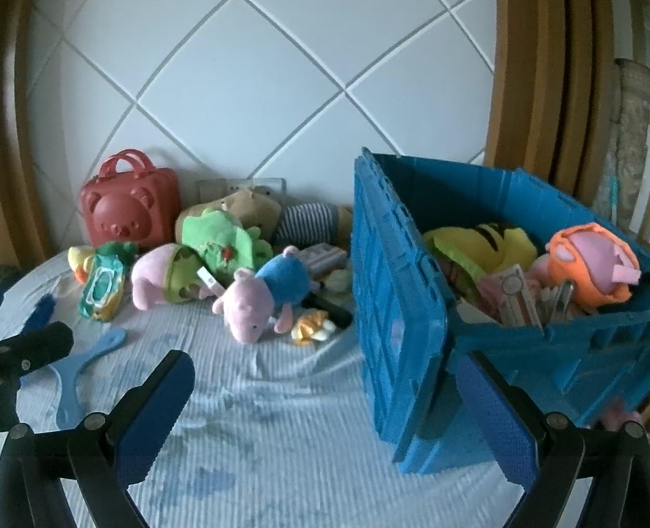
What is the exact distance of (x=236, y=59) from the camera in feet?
2.23

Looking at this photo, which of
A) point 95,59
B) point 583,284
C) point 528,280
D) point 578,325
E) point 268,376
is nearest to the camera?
point 578,325

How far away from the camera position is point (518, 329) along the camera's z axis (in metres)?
0.17

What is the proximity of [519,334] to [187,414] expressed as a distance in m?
0.44

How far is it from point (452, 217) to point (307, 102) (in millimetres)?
473

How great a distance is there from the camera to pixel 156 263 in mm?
574

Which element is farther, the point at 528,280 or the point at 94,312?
the point at 94,312

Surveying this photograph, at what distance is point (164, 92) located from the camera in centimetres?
69.3

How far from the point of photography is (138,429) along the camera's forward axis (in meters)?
0.07

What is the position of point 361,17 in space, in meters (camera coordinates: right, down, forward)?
(0.095, -0.646, 0.647)

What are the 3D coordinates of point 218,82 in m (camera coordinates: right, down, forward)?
(-0.280, -0.476, 0.706)

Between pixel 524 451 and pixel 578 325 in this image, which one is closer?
pixel 524 451

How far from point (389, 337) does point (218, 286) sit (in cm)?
38.4

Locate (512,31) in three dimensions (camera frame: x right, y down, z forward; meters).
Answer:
(0.510, -0.630, 0.576)

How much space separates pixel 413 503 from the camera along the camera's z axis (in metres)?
0.30

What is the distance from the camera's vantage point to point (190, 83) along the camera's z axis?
2.279 ft

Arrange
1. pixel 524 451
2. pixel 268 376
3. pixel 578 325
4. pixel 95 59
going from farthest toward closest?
pixel 95 59
pixel 268 376
pixel 578 325
pixel 524 451

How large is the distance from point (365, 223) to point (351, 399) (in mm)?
262

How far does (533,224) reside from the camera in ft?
1.87

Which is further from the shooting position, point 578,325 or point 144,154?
point 144,154

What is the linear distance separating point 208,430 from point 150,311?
12.76 inches

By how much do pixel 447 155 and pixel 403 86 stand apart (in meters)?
0.25

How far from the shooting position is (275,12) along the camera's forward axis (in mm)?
624
